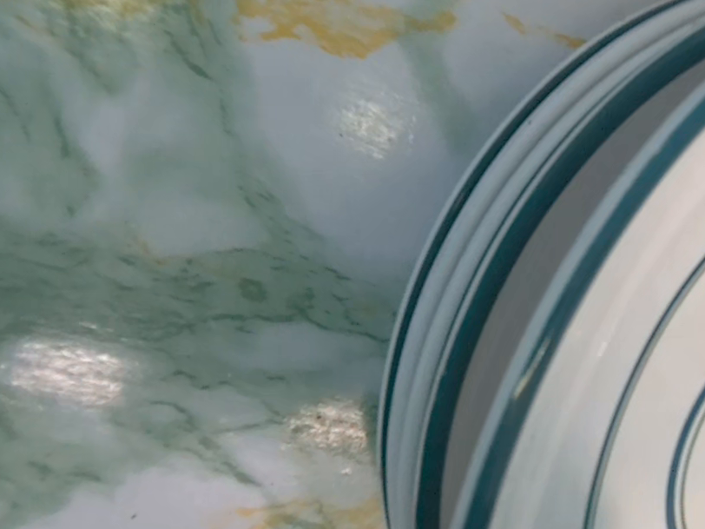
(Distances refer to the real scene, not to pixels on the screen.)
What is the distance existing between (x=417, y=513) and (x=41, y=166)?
8.3 centimetres

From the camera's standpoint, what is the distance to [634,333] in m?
0.078

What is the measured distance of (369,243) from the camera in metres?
0.125

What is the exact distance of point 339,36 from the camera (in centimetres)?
11.6

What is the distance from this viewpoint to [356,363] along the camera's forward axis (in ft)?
0.431

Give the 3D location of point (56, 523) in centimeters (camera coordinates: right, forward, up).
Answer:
(-5.4, 13.2, -4.7)

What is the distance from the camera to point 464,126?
0.398 ft

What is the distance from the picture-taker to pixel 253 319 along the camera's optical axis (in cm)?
12.7

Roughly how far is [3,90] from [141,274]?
3.3 cm

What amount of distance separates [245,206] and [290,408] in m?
0.041

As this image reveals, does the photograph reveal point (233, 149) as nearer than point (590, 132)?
No

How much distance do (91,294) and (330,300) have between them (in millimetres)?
41

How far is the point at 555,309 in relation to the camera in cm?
7.1

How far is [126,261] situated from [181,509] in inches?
1.97

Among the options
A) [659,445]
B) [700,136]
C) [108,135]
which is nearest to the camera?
[700,136]

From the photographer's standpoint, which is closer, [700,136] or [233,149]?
[700,136]

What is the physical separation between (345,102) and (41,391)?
0.074 m

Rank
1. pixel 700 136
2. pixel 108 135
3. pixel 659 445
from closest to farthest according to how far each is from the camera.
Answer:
pixel 700 136 → pixel 659 445 → pixel 108 135

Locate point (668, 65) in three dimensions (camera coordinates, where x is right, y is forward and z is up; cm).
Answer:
(4.8, 8.2, 2.9)

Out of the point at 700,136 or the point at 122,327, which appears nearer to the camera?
the point at 700,136

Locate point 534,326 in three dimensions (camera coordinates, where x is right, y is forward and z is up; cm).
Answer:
(2.3, 7.2, -0.7)

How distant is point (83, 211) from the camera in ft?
0.391

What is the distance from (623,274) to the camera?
0.073 m
